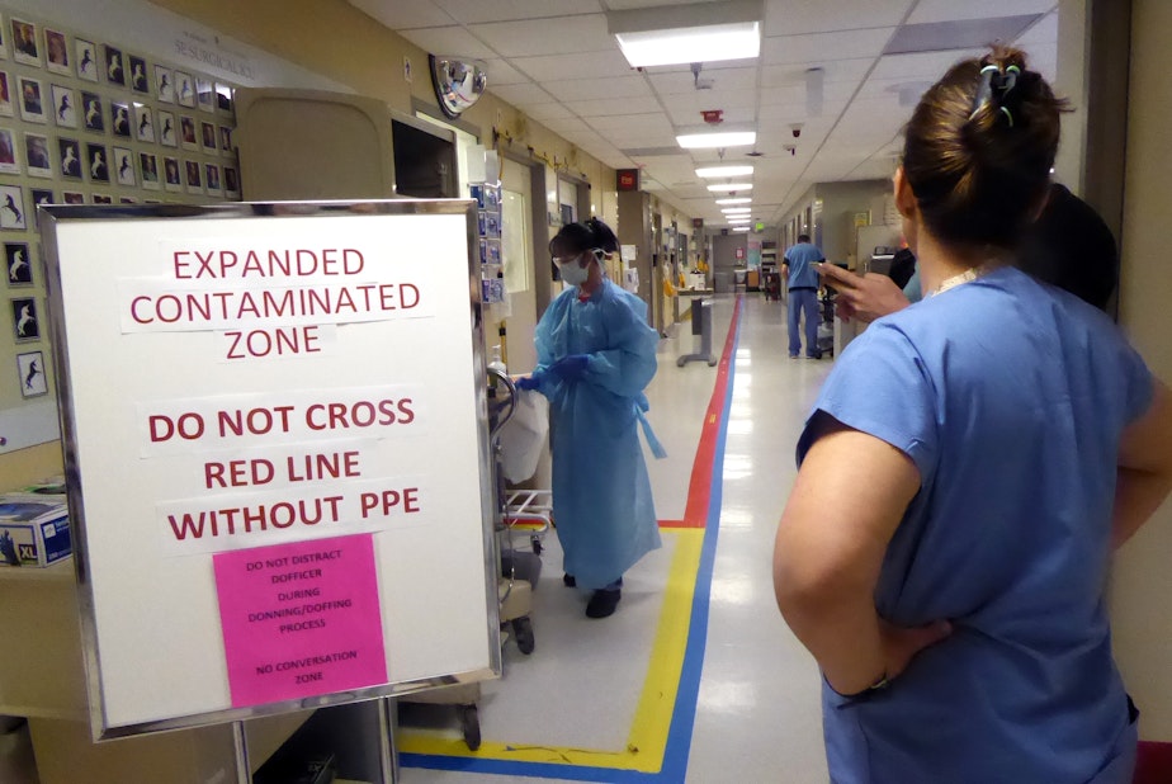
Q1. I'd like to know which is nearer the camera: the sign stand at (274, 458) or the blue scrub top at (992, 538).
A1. blue scrub top

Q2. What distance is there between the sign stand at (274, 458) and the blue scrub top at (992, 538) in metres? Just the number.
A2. 1.16

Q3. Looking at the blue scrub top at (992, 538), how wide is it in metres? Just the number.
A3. 0.44

